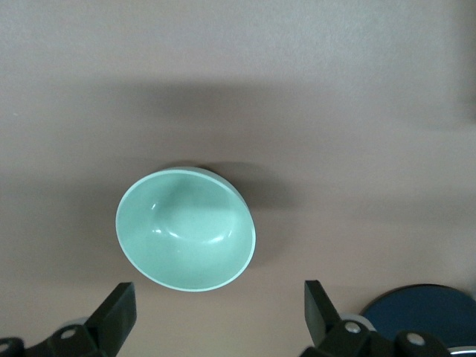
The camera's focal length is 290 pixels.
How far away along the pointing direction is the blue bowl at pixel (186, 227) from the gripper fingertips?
~15.9 cm
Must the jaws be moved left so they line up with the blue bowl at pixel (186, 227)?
yes
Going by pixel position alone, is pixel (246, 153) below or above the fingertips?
above
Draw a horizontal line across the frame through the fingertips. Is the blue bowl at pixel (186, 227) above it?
yes
